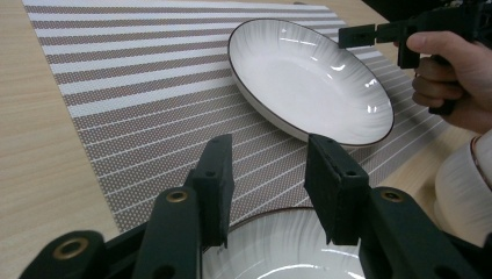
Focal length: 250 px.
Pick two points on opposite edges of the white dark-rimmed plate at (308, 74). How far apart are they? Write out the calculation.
Real size ≈ 17.2 cm
Edges: (232, 34), (384, 138)
Size in pixels = √((384 − 232)² + (138 − 34)²) = 184 px
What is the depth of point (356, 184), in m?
0.068
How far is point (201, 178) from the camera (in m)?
0.068
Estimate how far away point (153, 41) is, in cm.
24.7
